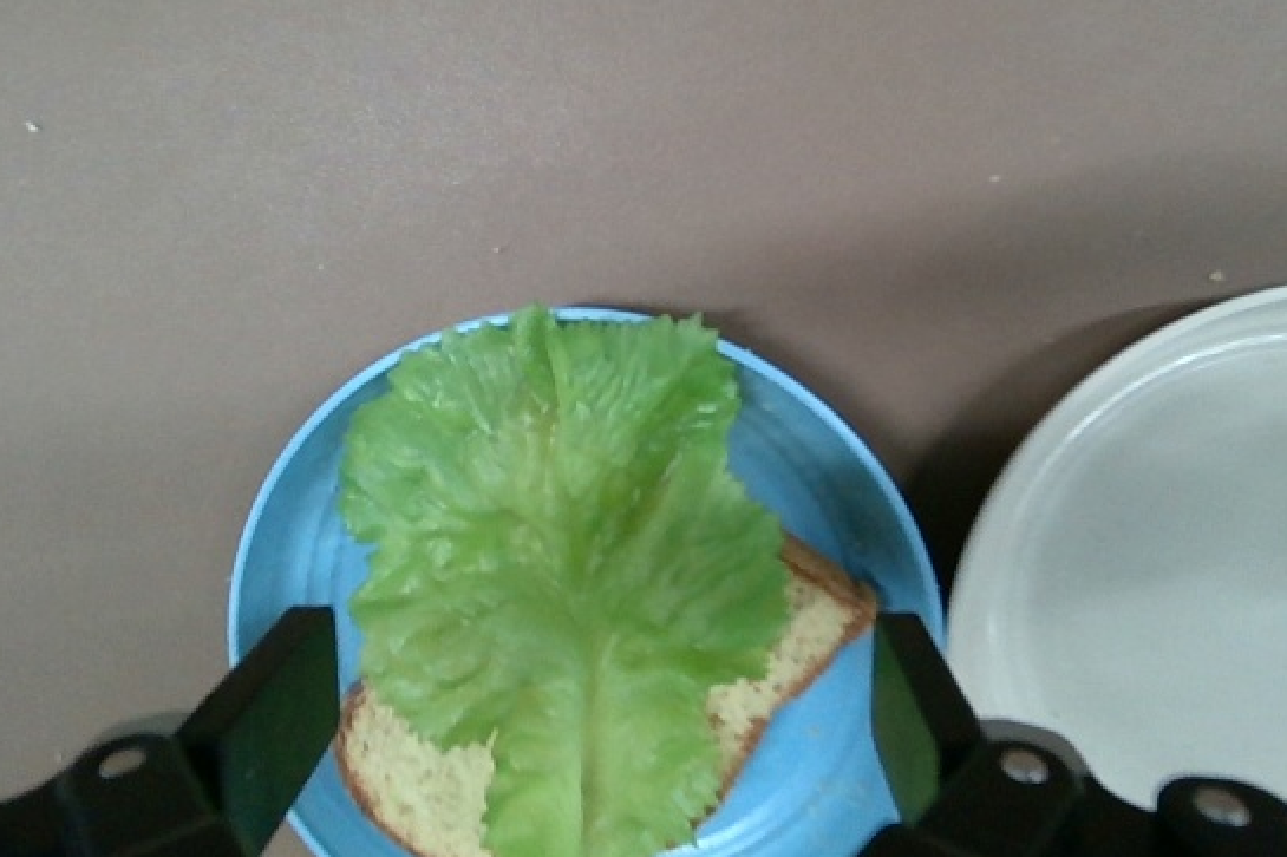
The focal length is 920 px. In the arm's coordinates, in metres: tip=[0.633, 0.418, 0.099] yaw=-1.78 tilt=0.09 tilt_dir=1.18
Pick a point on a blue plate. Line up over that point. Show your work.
Blue plate: at (806, 799)
Where the gripper would land: (652, 508)
Gap right in the image: about 0.042 m
Gap up in the image: about -0.101 m
Image right, in the arm's axes = (cos(yaw), sin(yaw)) = (cos(-1.78), sin(-1.78)) = (-0.208, -0.978)
Image up, in the arm's axes = (-sin(yaw), cos(yaw)) = (0.978, -0.208)
Move = gap right * image right + gap up * image up = 0.042 * (-0.208, -0.978) + (-0.101) * (0.978, -0.208) = (-0.108, -0.020) m
Target = tip + move = (0.633, 0.418) + (-0.108, -0.020) = (0.525, 0.398) m
Distance to move = sqrt((-0.108)^2 + (-0.020)^2) = 0.110 m
Already lined up (within 0.02 m)? 0.110 >= 0.02, so no
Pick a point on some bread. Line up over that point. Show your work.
Bread: at (419, 792)
Where the gripper would land: (652, 508)
Gap right in the image: about -0.071 m
Gap up in the image: about -0.091 m
Image right, in the arm's axes = (cos(yaw), sin(yaw)) = (cos(-1.78), sin(-1.78)) = (-0.208, -0.978)
Image up, in the arm's axes = (-sin(yaw), cos(yaw)) = (0.978, -0.208)
Move = gap right * image right + gap up * image up = -0.071 * (-0.208, -0.978) + (-0.091) * (0.978, -0.208) = (-0.074, 0.088) m
Target = tip + move = (0.633, 0.418) + (-0.074, 0.088) = (0.559, 0.506) m
Distance to move = sqrt((-0.074)^2 + 0.088^2) = 0.115 m
Already lined up (within 0.02 m)? 0.115 >= 0.02, so no
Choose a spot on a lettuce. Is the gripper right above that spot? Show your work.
Lettuce: at (577, 570)
Where the gripper would land: (652, 508)
Gap right in the image: about -0.021 m
Gap up in the image: about -0.019 m
Image right, in the arm's axes = (cos(yaw), sin(yaw)) = (cos(-1.78), sin(-1.78)) = (-0.208, -0.978)
Image up, in the arm's axes = (-sin(yaw), cos(yaw)) = (0.978, -0.208)
Move = gap right * image right + gap up * image up = -0.021 * (-0.208, -0.978) + (-0.019) * (0.978, -0.208) = (-0.014, 0.024) m
Target = tip + move = (0.633, 0.418) + (-0.014, 0.024) = (0.619, 0.442) m
Distance to move = sqrt((-0.014)^2 + 0.024^2) = 0.028 m
Lined up (within 0.02 m)? 0.028 >= 0.02, so no
